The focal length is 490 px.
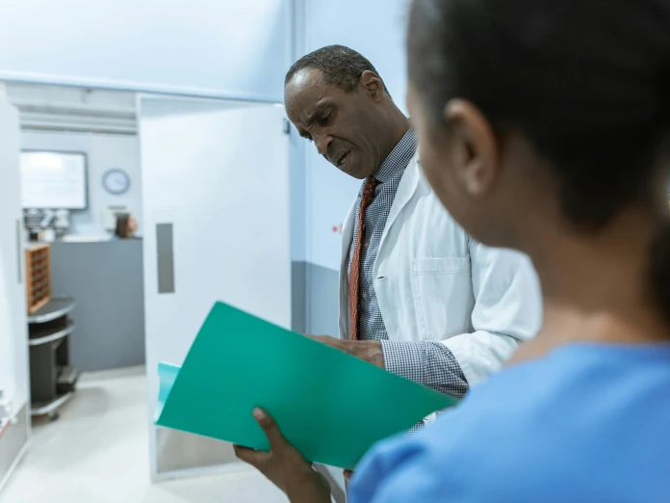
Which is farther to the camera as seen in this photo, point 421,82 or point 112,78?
point 112,78

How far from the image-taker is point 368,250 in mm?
1175

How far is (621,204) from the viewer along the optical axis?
0.32 m

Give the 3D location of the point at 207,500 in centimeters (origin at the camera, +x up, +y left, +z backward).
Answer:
(-122, 62, -243)

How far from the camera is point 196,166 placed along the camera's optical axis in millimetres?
2552

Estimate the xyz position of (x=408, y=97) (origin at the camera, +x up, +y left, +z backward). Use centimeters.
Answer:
(12, -6, -40)

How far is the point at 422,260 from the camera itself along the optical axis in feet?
3.27

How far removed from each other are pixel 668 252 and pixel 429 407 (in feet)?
1.34

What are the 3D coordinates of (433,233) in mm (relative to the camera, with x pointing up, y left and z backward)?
(36, -201, -996)

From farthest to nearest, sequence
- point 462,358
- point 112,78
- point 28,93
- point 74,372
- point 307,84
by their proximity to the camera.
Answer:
1. point 28,93
2. point 74,372
3. point 112,78
4. point 307,84
5. point 462,358

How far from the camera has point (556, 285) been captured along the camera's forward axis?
0.35 metres

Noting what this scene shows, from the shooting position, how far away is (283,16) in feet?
8.74

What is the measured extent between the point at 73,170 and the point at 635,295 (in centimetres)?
686

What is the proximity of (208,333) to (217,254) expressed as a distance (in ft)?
7.08

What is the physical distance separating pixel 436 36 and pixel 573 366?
0.75ft

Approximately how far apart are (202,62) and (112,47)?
418 mm

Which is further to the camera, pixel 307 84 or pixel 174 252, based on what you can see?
pixel 174 252

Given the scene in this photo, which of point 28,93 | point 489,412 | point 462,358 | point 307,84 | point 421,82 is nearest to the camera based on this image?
point 489,412

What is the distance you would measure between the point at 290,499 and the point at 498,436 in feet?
1.81

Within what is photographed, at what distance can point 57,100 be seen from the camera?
5388 mm

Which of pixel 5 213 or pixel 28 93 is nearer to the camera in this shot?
pixel 5 213

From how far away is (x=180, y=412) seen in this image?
2.07ft

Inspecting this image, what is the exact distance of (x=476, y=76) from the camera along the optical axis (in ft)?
1.03
